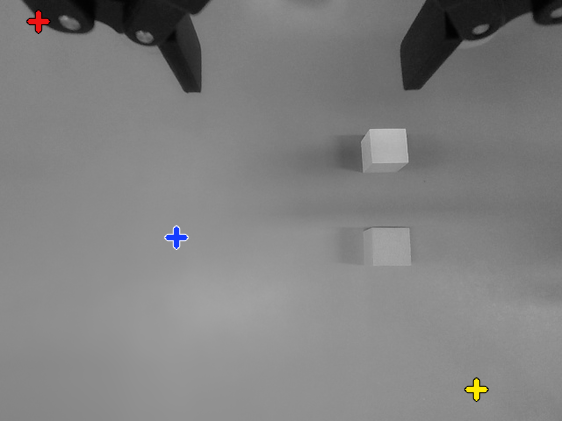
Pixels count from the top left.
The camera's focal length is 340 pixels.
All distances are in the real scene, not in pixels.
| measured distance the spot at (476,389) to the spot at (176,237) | 56.5 centimeters |
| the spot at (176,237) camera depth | 59.3 centimeters |
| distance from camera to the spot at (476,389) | 55.6 centimeters |
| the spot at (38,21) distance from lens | 66.2 centimeters |
